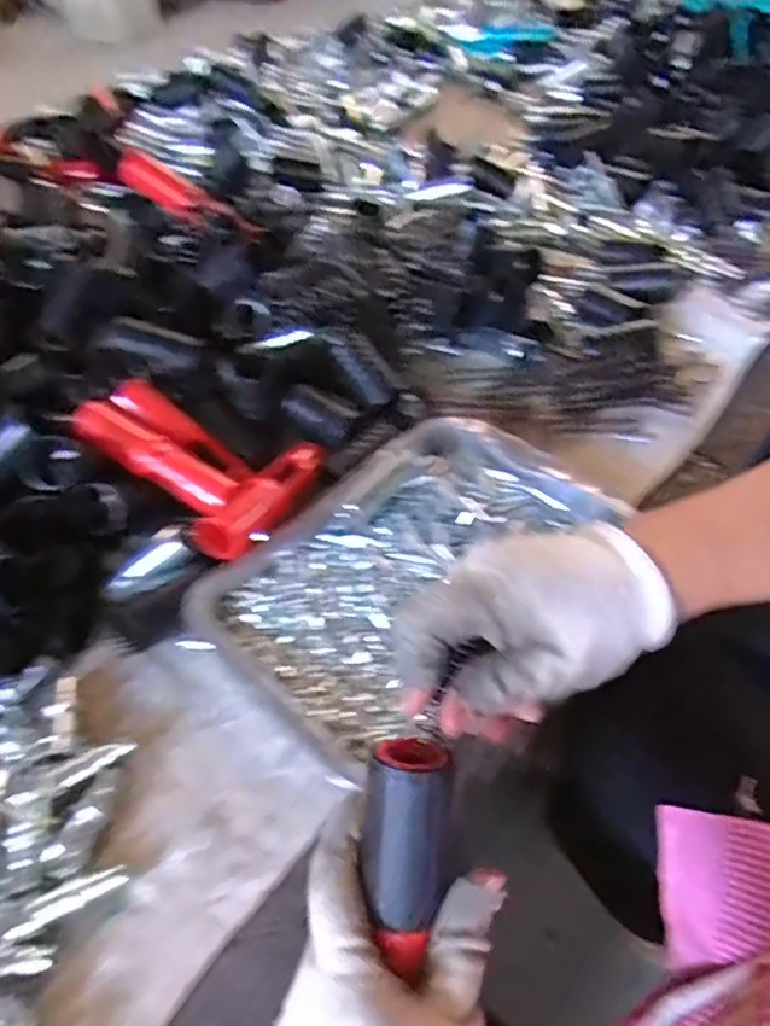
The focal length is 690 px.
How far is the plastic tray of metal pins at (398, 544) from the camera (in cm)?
44.2
